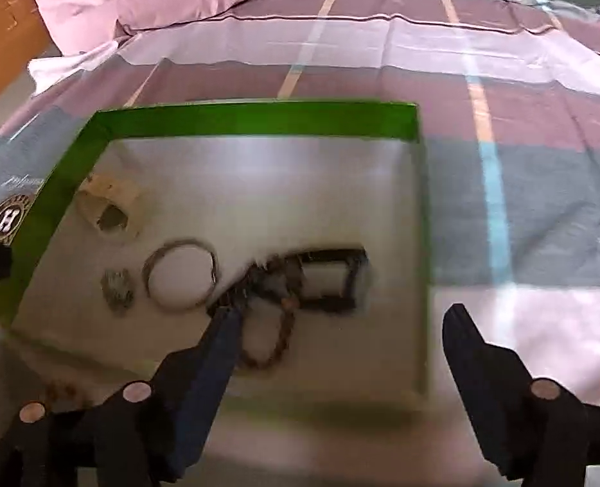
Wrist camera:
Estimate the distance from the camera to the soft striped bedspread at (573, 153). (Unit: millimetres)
298
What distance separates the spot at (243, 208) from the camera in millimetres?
308
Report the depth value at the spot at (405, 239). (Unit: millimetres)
273
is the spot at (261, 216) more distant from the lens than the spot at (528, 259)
Yes.
